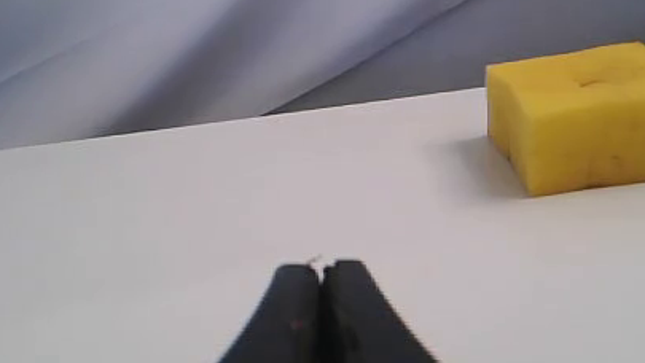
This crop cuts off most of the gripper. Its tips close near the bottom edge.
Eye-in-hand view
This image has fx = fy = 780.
To be level with the sponge, the gripper must still advance thirteen inches.
In this image, the sponge sits on the gripper's right.
